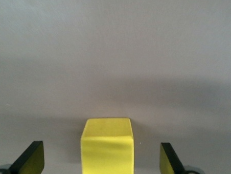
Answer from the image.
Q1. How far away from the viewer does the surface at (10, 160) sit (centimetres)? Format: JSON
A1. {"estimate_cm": 24.2}

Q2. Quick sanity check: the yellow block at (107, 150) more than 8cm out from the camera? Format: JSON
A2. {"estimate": true}

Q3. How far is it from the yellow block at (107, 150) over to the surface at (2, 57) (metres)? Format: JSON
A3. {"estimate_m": 0.151}

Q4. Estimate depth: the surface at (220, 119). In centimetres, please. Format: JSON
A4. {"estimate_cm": 22.7}

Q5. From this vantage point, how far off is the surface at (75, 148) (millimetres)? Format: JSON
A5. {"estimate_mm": 238}

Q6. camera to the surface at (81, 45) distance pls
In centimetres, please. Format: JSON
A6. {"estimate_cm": 21.2}

